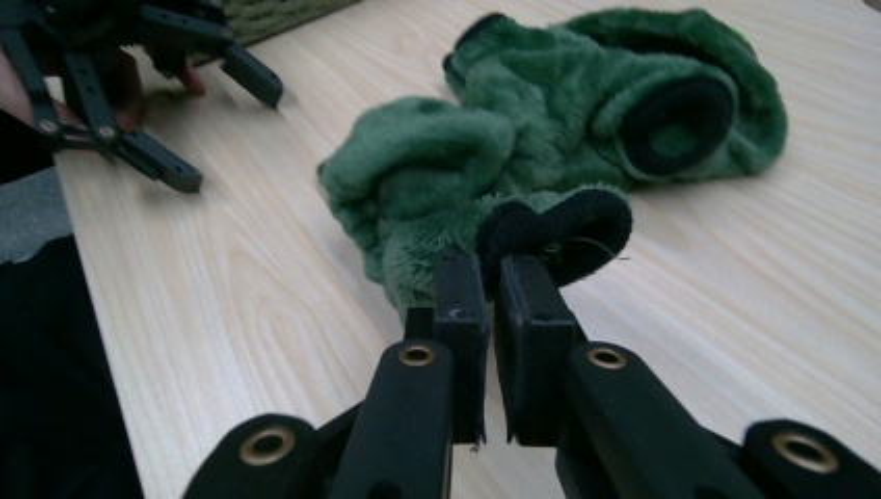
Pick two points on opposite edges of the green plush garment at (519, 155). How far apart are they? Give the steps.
Real span ~ 21.2 cm
Edges: (362, 251), (729, 29)
Apparent span = sqrt((729 - 362)**2 + (251 - 29)**2) = 429 px
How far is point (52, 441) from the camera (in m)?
0.265
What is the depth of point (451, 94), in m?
0.294
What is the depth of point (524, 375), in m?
0.074
